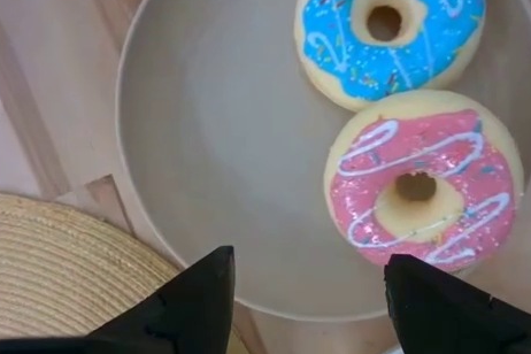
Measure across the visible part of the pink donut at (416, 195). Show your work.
True span ≈ 7.8 cm
Edge pixels: (326, 170), (520, 187)
Span in pixels = √((520 − 326)² + (187 − 170)²) = 195 px
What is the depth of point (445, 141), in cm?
14.6
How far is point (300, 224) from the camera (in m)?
0.201
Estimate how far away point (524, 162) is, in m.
0.179
